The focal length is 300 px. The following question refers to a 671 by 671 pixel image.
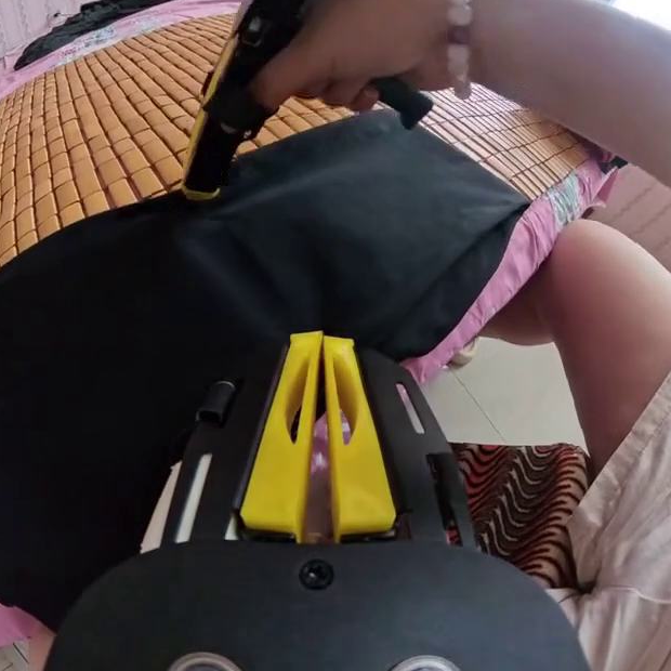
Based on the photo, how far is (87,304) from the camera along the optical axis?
185mm

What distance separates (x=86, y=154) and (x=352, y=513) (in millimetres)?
452

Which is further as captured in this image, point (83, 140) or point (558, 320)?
point (558, 320)

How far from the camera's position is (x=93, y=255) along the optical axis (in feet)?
0.65

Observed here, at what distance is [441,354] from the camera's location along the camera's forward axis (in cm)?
27.7

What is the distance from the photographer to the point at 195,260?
21.9 centimetres

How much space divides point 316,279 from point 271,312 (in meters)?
0.04

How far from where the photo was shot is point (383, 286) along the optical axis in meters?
0.25

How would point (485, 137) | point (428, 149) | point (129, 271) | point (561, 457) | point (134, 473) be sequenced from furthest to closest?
point (485, 137)
point (428, 149)
point (561, 457)
point (129, 271)
point (134, 473)

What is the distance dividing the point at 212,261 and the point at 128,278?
0.226 ft

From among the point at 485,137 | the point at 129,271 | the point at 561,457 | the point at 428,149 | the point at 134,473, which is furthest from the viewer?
the point at 485,137

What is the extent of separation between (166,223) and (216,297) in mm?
88

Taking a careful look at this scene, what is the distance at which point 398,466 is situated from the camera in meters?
0.07

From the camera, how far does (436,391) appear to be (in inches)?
35.58

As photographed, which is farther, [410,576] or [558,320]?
[558,320]

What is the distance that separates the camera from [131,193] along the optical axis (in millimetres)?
242

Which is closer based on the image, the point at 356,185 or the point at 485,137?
the point at 356,185

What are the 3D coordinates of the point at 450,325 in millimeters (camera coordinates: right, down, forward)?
(102, -9, 260)

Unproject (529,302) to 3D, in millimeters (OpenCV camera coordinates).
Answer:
(331, -56, 459)

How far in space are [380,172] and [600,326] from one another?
0.31 m

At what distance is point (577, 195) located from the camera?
0.45m

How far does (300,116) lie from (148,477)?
418mm

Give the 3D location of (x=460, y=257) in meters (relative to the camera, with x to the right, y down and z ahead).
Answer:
(0.123, -0.077, 0.280)
